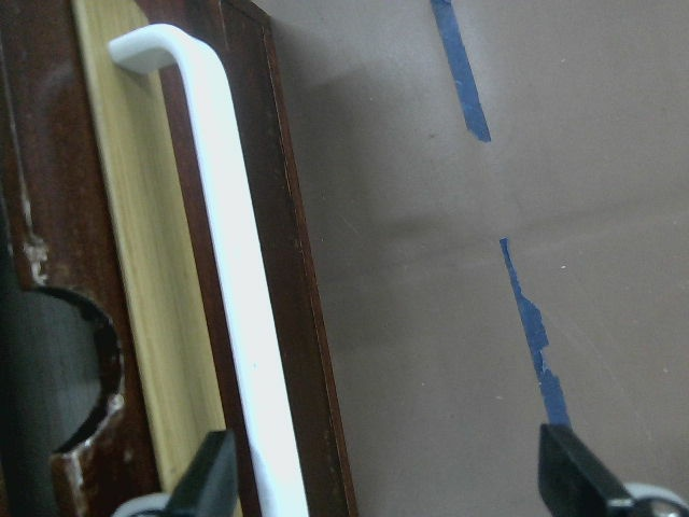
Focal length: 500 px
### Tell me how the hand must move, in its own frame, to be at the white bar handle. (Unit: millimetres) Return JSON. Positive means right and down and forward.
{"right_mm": -68, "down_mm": -121, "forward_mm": -5}

